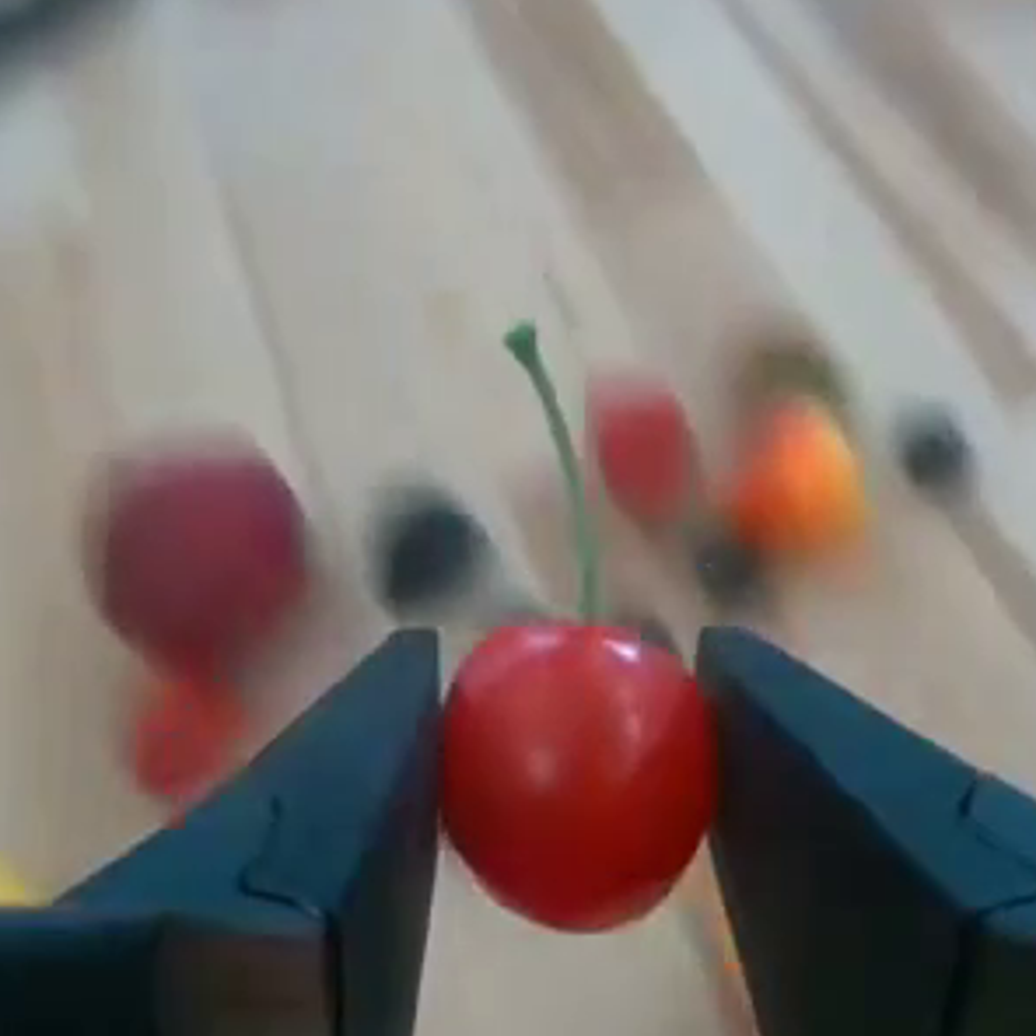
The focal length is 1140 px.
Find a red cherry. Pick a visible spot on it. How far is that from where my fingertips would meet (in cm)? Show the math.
Where the fingertips would meet: at (584, 681), depth ≈ 11.0 cm
Red cherry: at (575, 768), depth ≈ 8.5 cm
Ahead = object depth - fingertip depth = 8.5 - 11.0 = -2.5 cm
Right of the fingertips ≈ -0.3 cm
Down from the fingertips ≈ 0.2 cm
Total distance = √(ahead² + right² + down²) = √((-2.5)² + (-0.3)² + 0.2²) = 2.5 cm
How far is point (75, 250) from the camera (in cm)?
33.1
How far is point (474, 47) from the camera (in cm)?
36.4
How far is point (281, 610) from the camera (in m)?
0.235
